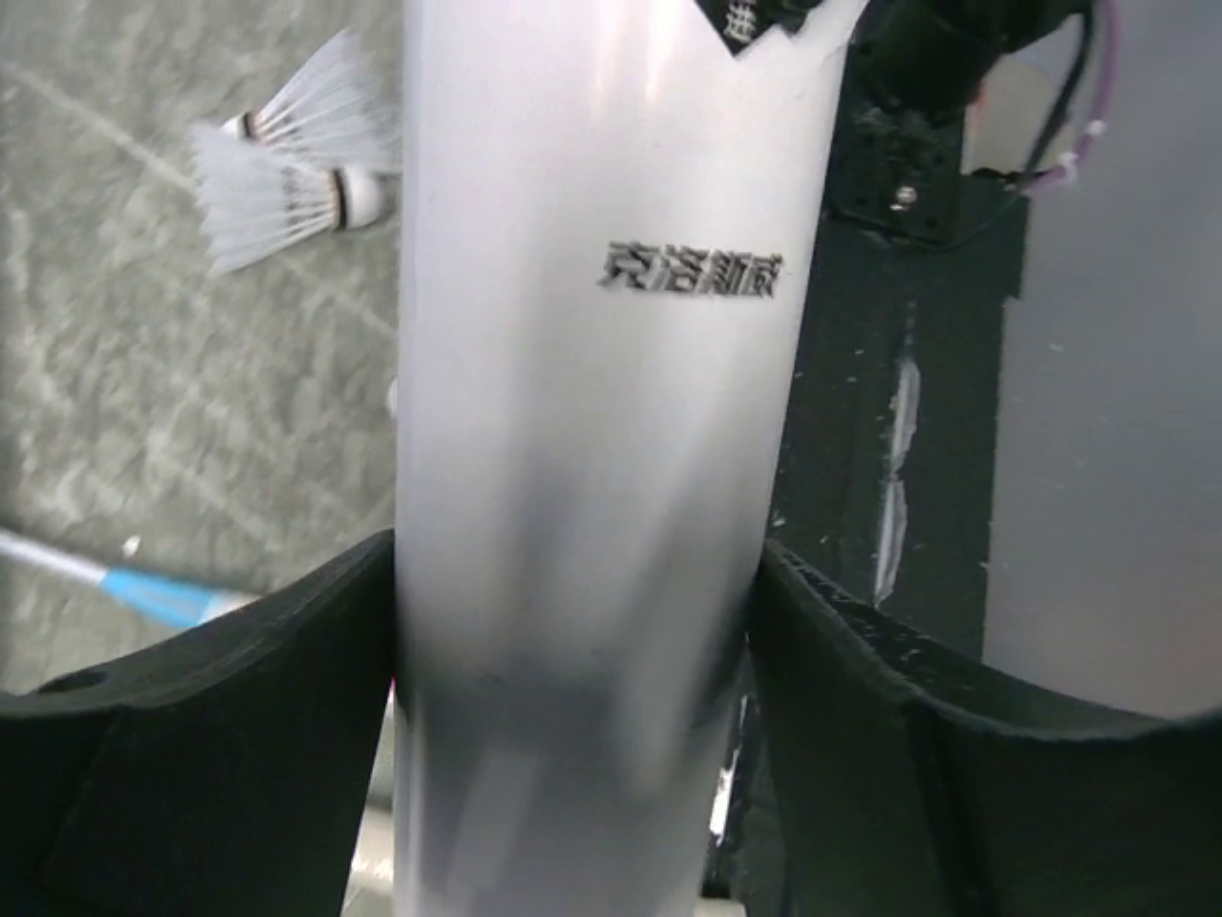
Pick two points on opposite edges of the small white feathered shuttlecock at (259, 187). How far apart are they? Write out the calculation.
Physical span ≈ 6.7 cm
Opposite edges: (197, 201), (348, 168)
Span in pixels = √((348 − 197)² + (201 − 168)²) = 155 px
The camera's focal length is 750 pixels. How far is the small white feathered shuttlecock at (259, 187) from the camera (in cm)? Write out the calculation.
Distance from the camera = focal length × physical span / span in pixels = 750 × 6.7 / 155 = 32.4 cm
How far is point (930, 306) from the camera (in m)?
0.39
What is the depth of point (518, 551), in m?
0.10
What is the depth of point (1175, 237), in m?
0.42
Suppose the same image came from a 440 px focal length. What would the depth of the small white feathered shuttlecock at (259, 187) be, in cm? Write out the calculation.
Distance from the camera = focal length × physical span / span in pixels = 440 × 6.7 / 155 = 19.0 cm
